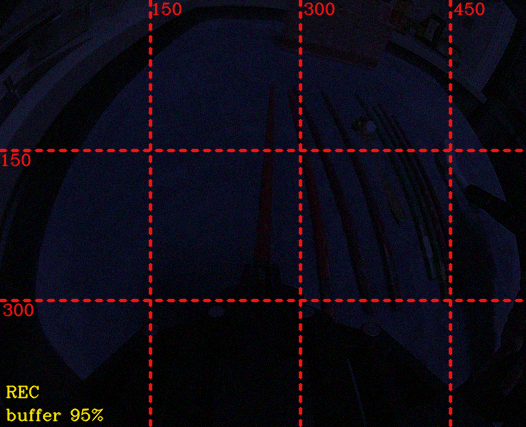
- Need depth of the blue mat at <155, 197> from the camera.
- Roughly 14.7 centimeters.
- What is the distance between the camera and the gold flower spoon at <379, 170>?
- Roughly 18.0 centimeters.
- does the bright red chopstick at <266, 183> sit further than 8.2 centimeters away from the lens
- Yes.
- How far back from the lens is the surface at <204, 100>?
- Roughly 19.9 centimeters.
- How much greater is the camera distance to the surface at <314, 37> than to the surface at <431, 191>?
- Roughly 7.2 centimeters.
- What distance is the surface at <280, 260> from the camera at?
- Roughly 13.7 centimeters.
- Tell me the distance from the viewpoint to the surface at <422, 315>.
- Roughly 12.4 centimeters.
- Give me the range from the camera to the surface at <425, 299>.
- Roughly 13.0 centimeters.
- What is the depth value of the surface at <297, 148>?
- Roughly 17.9 centimeters.
